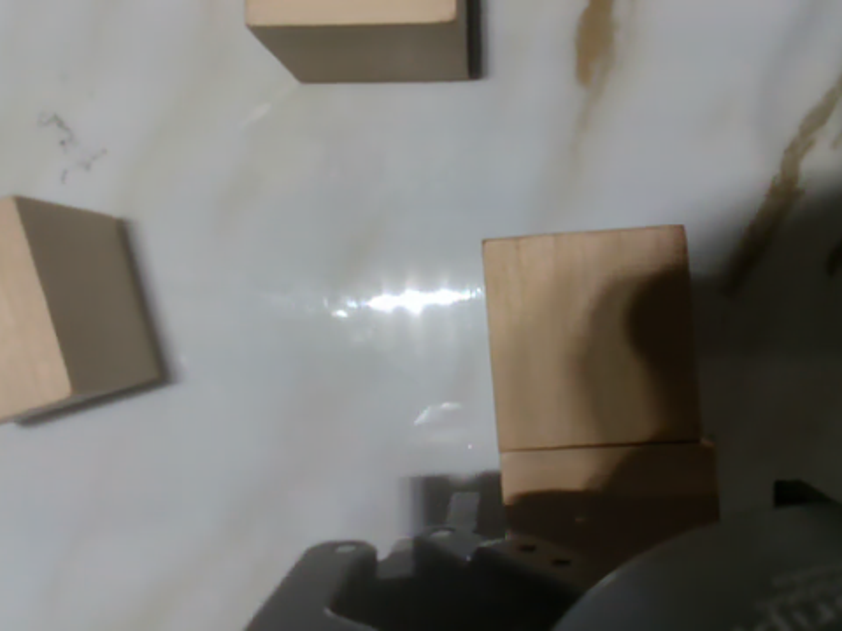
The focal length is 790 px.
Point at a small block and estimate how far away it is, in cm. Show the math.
Position in the image: (588, 290)
Edges: (584, 234), (599, 444)
Size in pixels = √((599 − 584)² + (444 − 234)²) = 211 px
Real size ≈ 4.9 cm
Distance = focal length × real size / size in pixels = 790 × 4.9 / 211 = 18.3 cm
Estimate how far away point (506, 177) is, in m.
0.233
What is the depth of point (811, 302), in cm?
23.1
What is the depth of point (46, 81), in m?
0.237
